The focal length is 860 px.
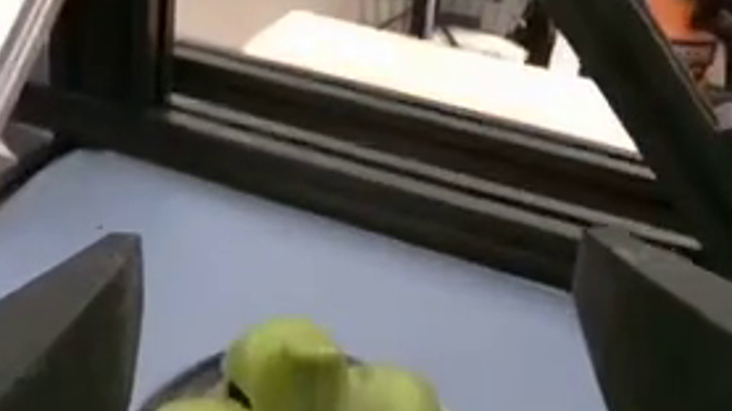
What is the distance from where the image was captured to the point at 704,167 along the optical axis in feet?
0.786

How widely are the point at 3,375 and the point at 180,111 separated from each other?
23.1 centimetres

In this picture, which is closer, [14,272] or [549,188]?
[14,272]

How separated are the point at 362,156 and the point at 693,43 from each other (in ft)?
7.524

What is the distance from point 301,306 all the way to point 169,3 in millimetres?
118

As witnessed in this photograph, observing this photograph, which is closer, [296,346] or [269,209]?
[296,346]

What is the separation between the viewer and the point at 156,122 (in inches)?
11.07

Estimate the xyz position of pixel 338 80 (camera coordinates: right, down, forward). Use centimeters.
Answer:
(-1.1, -4.7, 31.3)

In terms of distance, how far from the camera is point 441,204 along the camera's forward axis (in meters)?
0.259

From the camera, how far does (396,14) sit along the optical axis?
2.374m

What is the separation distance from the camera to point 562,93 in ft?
1.226

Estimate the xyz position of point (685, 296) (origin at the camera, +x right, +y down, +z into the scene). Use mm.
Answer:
(31, 9, 88)

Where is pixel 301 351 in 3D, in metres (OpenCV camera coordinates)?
(-0.009, 0.019, 0.114)

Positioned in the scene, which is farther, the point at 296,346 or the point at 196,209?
the point at 196,209

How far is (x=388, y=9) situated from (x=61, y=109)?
215.6 cm

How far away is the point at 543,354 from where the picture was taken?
22.6 centimetres

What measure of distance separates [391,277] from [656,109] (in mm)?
85

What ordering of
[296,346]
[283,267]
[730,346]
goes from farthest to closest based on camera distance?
[283,267] > [296,346] > [730,346]

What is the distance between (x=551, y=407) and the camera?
0.210 metres

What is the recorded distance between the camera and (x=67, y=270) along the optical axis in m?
0.090

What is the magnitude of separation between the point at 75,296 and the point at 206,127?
0.204m

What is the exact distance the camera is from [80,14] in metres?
0.271

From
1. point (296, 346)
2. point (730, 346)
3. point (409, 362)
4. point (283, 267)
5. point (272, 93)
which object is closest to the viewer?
point (730, 346)
